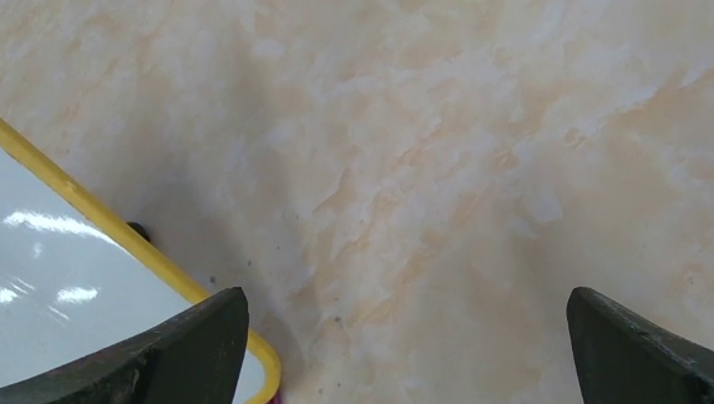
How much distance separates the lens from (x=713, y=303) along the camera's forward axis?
16.9 cm

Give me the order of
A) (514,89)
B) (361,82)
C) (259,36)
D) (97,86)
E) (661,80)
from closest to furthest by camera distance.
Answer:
1. (661,80)
2. (514,89)
3. (361,82)
4. (259,36)
5. (97,86)

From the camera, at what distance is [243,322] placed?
0.14 meters

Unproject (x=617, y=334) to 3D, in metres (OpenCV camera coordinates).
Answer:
(0.055, 0.028, 0.107)

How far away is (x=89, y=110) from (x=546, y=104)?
1.054ft

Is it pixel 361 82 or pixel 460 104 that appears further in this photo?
pixel 361 82

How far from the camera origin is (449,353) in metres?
0.22

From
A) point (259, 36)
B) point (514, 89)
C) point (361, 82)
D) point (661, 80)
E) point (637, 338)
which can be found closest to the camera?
point (637, 338)

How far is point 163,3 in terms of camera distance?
0.39 meters

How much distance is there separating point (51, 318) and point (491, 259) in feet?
0.57

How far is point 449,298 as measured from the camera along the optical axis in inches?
8.73

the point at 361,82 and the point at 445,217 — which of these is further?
the point at 361,82

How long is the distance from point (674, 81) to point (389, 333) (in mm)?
154

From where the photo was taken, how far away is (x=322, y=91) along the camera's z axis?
29.0cm

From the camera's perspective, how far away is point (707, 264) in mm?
173

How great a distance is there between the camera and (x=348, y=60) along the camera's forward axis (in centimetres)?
28.6

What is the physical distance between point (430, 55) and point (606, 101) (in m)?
0.09

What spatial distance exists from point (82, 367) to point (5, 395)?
1.5 cm

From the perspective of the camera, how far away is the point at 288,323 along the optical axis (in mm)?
262

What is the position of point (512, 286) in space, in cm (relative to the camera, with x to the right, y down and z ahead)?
(6.2, 3.4, 20.9)

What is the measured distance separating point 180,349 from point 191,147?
0.24 m

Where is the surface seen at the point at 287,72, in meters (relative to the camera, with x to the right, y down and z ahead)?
(-0.037, -0.071, 0.308)

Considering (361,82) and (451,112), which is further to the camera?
(361,82)
